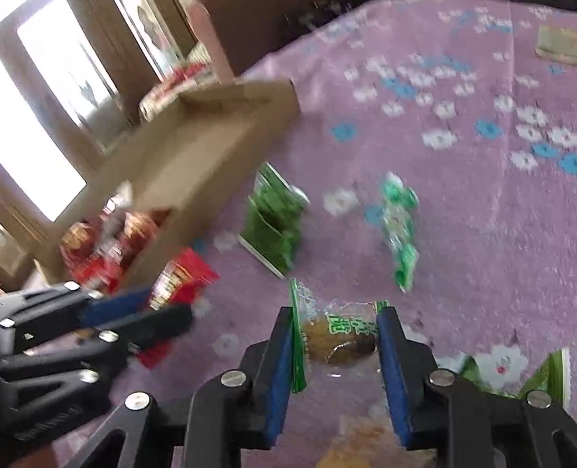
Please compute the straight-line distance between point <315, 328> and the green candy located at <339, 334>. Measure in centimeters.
1 cm
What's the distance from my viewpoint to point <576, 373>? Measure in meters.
0.09 m
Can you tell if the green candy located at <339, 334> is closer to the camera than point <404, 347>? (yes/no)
No
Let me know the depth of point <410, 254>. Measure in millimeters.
157 mm
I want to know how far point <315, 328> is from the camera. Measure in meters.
0.11 m
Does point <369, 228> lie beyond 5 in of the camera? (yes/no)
Yes
